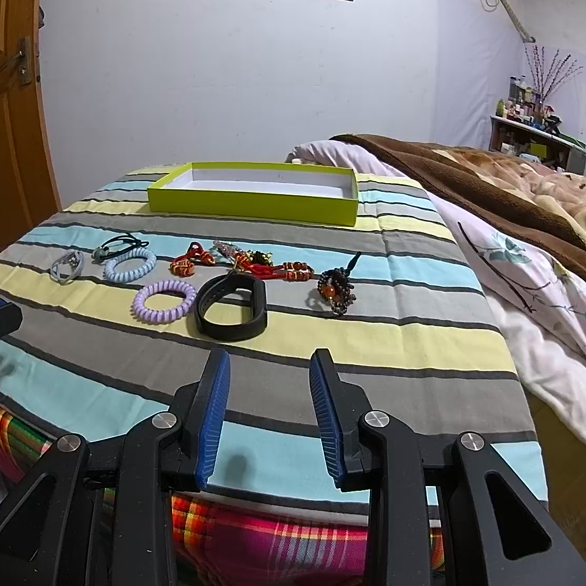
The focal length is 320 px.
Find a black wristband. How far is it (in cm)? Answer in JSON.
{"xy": [221, 286], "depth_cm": 26.0}
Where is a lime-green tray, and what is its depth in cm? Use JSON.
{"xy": [221, 180], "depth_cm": 53.2}
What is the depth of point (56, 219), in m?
0.425
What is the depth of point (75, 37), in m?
0.906
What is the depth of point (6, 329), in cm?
15.6
